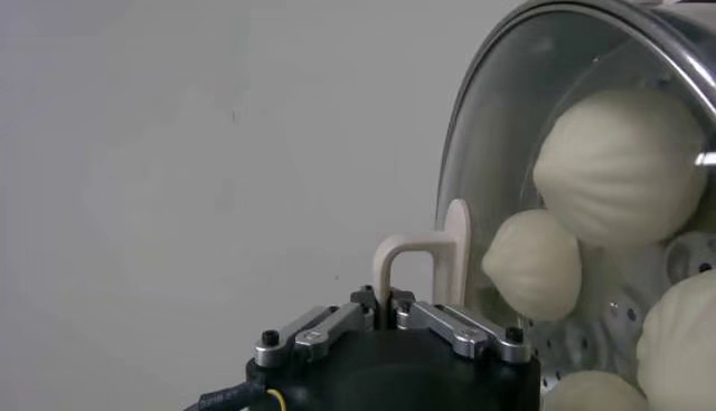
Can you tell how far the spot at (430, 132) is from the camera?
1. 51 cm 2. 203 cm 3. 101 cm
1
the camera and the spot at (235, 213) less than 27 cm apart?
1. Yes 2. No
2
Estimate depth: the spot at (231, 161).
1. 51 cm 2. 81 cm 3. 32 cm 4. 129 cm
1
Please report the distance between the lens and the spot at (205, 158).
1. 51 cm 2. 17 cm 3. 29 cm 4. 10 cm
1
